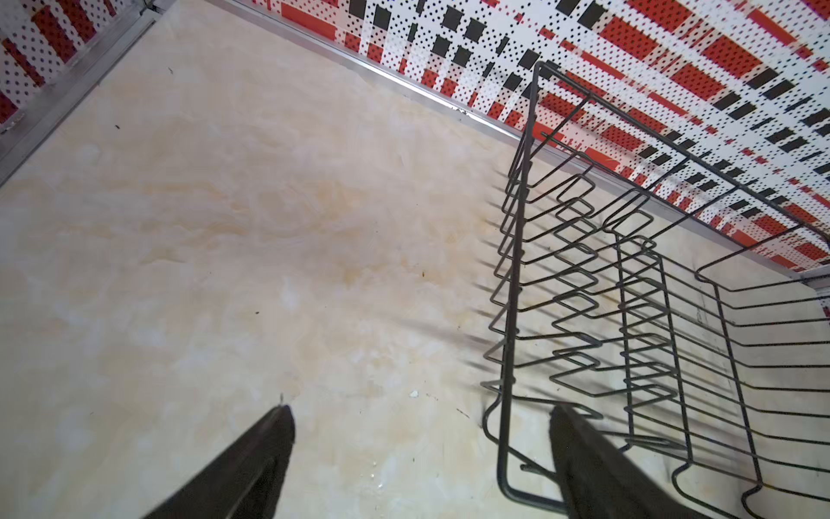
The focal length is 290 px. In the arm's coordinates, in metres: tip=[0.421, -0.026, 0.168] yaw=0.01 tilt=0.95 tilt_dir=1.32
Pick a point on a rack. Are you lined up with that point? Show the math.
Rack: pixel (646, 327)
Going straight down, the gripper lands at: (350, 413)
Gap right in the image ≈ 0.365 m
Gap up in the image ≈ 0.086 m
Image right, in the arm's axes = (cos(yaw), sin(yaw)) = (cos(0.01), sin(0.01)) = (1.000, 0.010)
Image up, in the arm's axes = (-sin(yaw), cos(yaw)) = (-0.010, 1.000)
Move = gap right × image right + gap up × image up = 0.365 × (1.000, 0.010) + 0.086 × (-0.010, 1.000) = (0.364, 0.090) m
New position = tip + move = (0.421, -0.026) + (0.364, 0.090) = (0.785, 0.064) m
Distance to move = √(0.364² + 0.090²) = 0.375 m
Lined up (within 0.02 m)? 0.375 ≥ 0.02, so no
